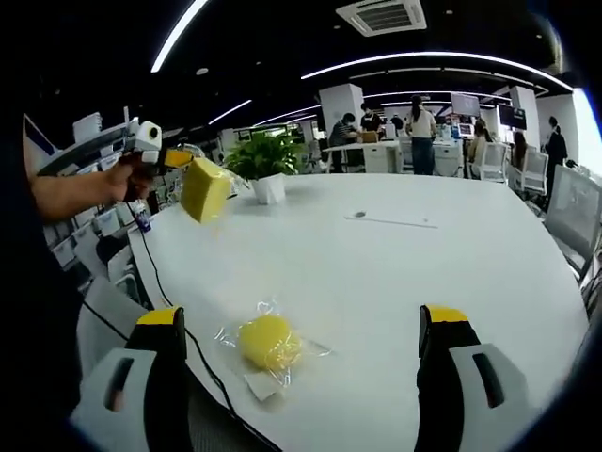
As far as I can tell, the yellow round sample at column 267, row 341 is 221 millimetres from the camera.
The 3D distance between the yellow block at column 205, row 189 and the yellow round sample at column 267, row 341 comes to 224 millimetres.
Between the yellow block at column 205, row 189 and the spot at pixel column 254, row 124, the more distant from the lens is the spot at pixel column 254, row 124.
In the comparison between the spot at pixel column 337, row 176 and the spot at pixel column 152, row 148, the closer to the camera is the spot at pixel column 152, row 148.
